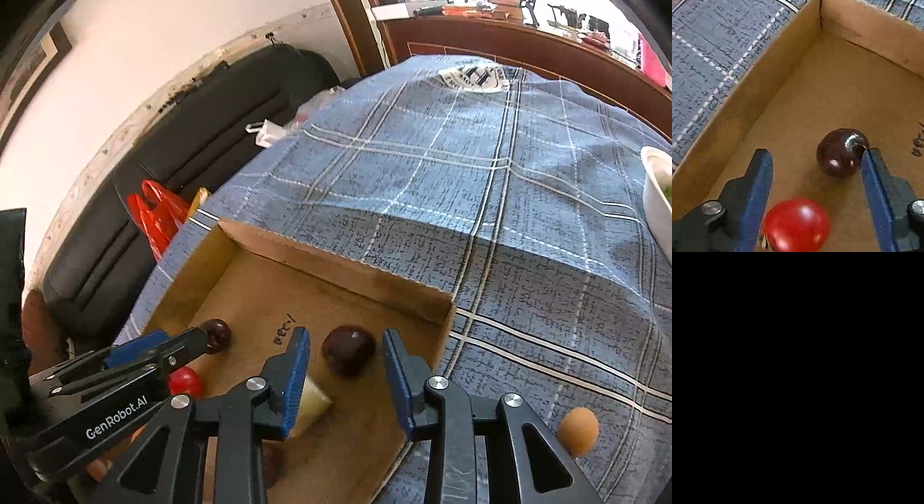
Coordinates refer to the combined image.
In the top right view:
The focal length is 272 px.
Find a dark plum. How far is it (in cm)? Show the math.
Position in the image: (842, 153)
Edge pixels: (829, 175), (852, 128)
Apparent span = sqrt((852 - 829)^2 + (175 - 128)^2) = 52 px
Physical span ≈ 2.7 cm
Distance = focal length * physical span / apparent span = 272 * 2.7 / 52 = 14.1 cm
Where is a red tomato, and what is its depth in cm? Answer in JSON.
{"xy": [795, 227], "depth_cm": 11.6}
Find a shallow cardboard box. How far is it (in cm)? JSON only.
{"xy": [918, 48], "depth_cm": 17.0}
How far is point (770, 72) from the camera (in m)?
0.16
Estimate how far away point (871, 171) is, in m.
0.10
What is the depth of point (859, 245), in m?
0.14
